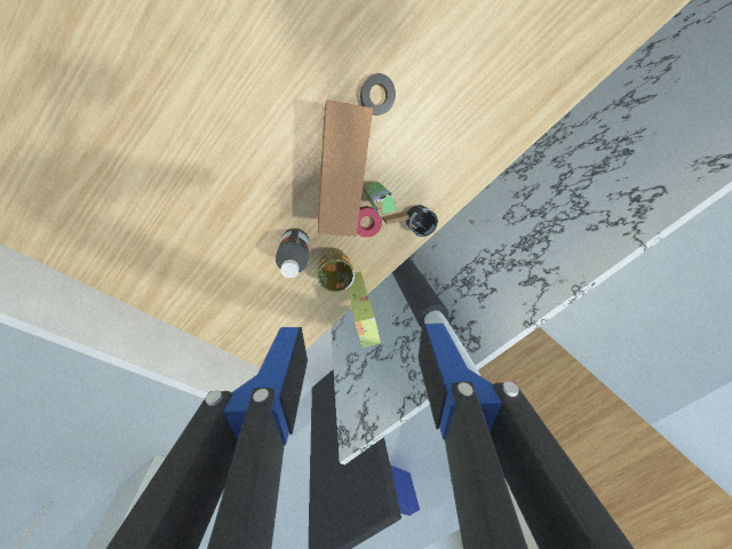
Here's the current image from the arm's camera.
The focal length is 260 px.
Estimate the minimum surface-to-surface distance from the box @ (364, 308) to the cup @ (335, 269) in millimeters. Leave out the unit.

11

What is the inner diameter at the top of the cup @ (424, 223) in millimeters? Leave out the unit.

51

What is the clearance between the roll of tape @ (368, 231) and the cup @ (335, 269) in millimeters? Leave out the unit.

52

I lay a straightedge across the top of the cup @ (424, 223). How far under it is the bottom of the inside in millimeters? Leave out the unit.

43

